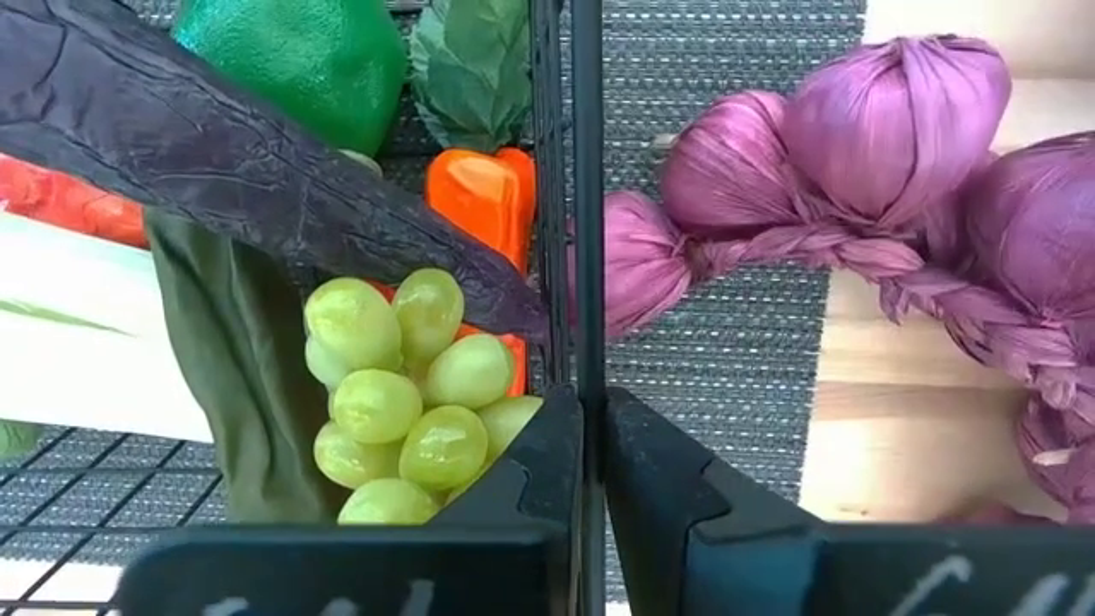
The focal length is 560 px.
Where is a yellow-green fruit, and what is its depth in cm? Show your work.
Location: (378, 399)
Edges: (332, 406), (421, 406)
Span in the image = 421 - 332 = 89 px
True span ≈ 1.9 cm
Depth = focal length × true span / span in the image = 560 × 1.9 / 89 = 12.0 cm
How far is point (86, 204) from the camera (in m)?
0.16
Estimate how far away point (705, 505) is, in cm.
6.2
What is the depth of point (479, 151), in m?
0.19
